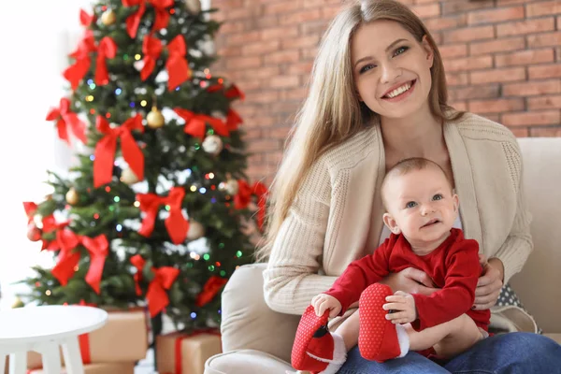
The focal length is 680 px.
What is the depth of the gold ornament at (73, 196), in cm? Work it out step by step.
Edges: (72, 187), (72, 205)
Actual span ~ 7.4 cm
Span in pixels = 205 - 187 = 18 px
Distance from the camera = focal length * actual span / span in pixels = 680 * 7.4 / 18 = 279.6 cm
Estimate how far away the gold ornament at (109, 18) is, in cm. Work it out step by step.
Edges: (108, 8), (108, 25)
Actual span ~ 6.9 cm
Span in pixels = 25 - 8 = 17 px
Distance from the camera = focal length * actual span / span in pixels = 680 * 6.9 / 17 = 276.0 cm
